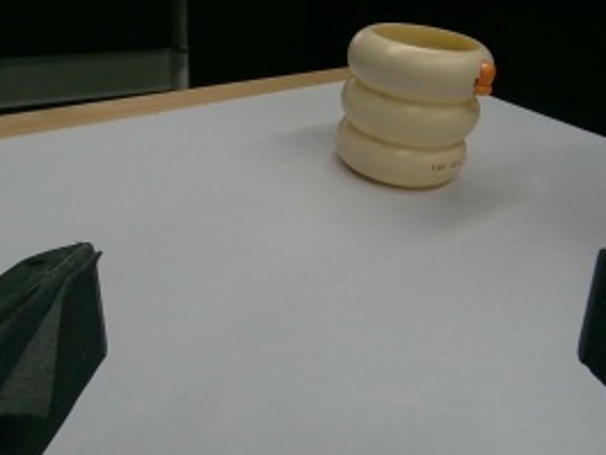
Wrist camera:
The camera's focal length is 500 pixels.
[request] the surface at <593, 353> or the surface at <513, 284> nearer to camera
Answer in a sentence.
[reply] Between the surface at <593, 353> and the surface at <513, 284>, the one closer to the camera is the surface at <593, 353>.
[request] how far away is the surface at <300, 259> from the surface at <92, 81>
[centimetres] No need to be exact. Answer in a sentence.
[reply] The straight-line distance between the surface at <92, 81> and the surface at <300, 259> is 161 cm.
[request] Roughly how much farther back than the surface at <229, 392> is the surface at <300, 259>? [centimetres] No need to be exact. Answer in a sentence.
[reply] Relative to the surface at <229, 392>, the surface at <300, 259> is further back by 9 cm.
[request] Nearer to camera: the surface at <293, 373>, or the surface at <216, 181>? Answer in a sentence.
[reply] In the comparison between the surface at <293, 373> and the surface at <216, 181>, the closer to the camera is the surface at <293, 373>.
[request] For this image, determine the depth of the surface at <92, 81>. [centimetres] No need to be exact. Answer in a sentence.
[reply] Looking through the camera, the surface at <92, 81> is about 164 cm away.
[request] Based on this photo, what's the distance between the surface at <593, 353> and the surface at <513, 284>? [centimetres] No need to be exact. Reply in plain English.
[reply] Straight-line distance, the surface at <593, 353> to the surface at <513, 284>: 22 cm.
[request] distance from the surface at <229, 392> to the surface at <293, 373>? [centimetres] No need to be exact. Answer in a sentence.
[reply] Measured in 3D, the distance from the surface at <229, 392> to the surface at <293, 373> is 3 cm.
